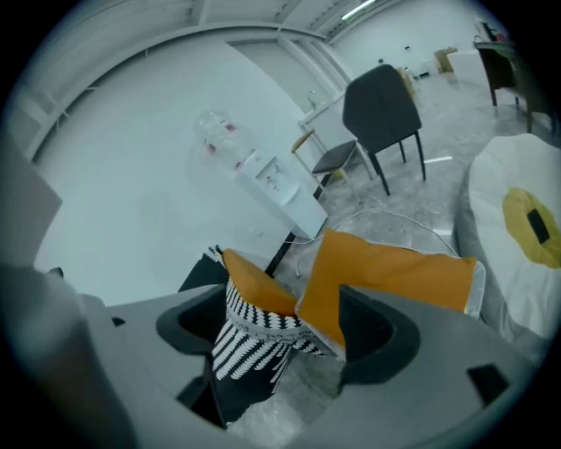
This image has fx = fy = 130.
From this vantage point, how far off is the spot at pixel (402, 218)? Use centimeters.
65.7
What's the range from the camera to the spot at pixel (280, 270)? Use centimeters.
118.6
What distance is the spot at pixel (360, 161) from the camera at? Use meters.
1.345
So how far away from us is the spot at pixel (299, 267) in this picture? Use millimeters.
1054
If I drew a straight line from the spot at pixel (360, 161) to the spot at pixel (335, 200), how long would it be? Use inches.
24.8
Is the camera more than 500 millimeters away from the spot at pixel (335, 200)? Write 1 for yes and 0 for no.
1
